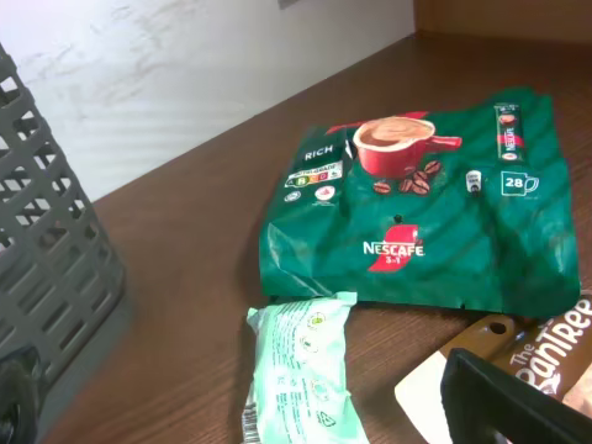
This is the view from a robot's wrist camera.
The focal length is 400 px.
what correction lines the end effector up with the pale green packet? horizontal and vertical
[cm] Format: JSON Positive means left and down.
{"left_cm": -2.8, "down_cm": 10.7}

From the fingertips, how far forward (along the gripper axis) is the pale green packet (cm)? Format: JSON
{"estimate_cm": 7.8}

